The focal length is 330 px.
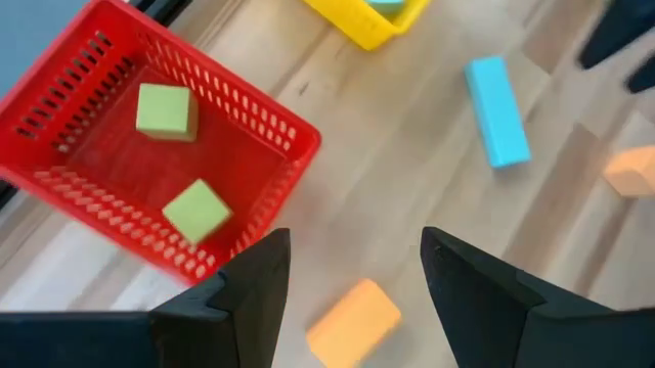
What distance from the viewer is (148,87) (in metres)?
0.21

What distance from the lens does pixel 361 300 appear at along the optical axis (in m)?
0.22

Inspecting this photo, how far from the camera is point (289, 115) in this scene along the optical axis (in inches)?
7.75

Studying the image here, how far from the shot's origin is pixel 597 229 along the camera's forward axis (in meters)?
0.29

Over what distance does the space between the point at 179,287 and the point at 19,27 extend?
8.42 inches

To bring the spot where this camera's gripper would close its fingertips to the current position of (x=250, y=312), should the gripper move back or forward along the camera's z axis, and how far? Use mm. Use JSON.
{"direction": "back", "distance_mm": 43}

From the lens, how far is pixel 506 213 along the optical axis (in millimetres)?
279

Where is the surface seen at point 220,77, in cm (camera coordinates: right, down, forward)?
(-6.5, -6.5, 19.6)

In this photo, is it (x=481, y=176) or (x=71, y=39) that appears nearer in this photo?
(x=71, y=39)

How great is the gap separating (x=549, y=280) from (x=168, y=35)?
34.0 centimetres

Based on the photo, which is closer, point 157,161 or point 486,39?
point 157,161

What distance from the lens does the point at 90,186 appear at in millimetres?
215

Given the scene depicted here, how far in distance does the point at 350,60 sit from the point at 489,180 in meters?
0.15

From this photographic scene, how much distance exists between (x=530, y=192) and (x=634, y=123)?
13.5 cm

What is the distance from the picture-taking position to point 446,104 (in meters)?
0.28

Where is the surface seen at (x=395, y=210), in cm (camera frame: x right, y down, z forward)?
(5.2, 1.8, 26.3)

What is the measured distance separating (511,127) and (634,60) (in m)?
0.17

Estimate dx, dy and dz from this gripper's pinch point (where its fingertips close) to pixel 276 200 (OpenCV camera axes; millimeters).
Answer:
(-41, -11, 86)

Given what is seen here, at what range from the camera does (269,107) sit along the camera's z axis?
198 millimetres

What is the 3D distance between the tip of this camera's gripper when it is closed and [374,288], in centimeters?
12.9

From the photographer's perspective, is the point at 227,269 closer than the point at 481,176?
Yes

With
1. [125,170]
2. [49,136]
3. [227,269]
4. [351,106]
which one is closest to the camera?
[227,269]

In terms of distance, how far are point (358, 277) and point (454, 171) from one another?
0.12m

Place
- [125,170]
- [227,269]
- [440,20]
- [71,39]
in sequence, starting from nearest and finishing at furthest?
[227,269] → [71,39] → [125,170] → [440,20]

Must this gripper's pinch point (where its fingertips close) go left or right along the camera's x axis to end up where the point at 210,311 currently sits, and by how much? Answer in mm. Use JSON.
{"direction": "left", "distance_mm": 31}

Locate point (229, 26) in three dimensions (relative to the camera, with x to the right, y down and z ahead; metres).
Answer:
(-0.077, -0.124, 0.254)

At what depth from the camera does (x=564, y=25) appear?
1.010 feet
